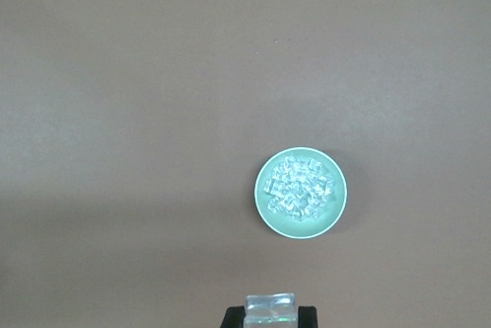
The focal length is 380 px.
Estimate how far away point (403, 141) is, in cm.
60.2
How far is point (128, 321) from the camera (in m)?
0.63
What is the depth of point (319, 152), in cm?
55.6
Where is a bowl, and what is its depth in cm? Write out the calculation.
Location: (328, 221)
Endpoints: (254, 193), (347, 193)
Size in the image = 347 − 254 = 93 px
Real size ≈ 13.8 cm
Depth = focal length × real size ÷ size in the image = 380 × 13.8 ÷ 93 = 56.4 cm
